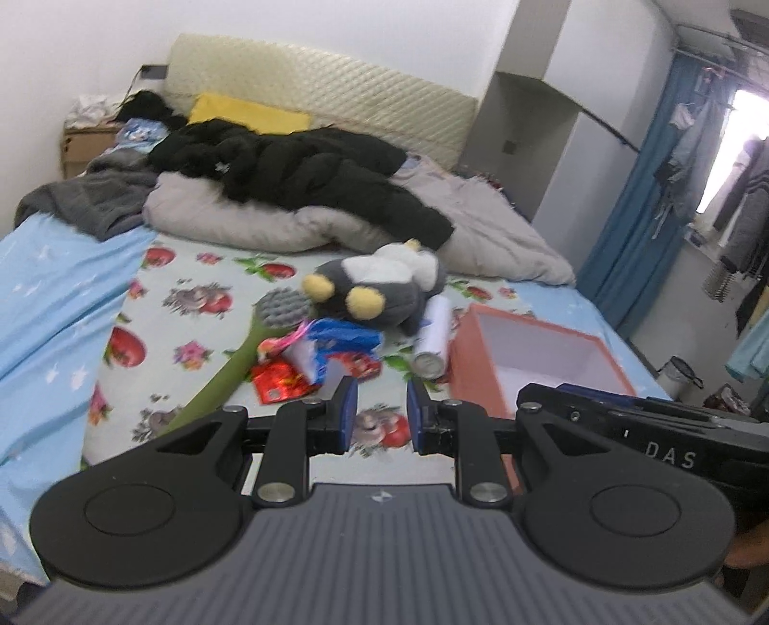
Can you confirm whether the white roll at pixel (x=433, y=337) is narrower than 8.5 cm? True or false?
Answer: true
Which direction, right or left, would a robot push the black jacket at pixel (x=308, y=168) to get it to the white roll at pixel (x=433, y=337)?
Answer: right
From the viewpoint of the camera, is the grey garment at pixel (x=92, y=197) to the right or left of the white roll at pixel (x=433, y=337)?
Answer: left
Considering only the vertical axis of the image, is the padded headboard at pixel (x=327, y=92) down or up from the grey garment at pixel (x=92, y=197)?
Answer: up
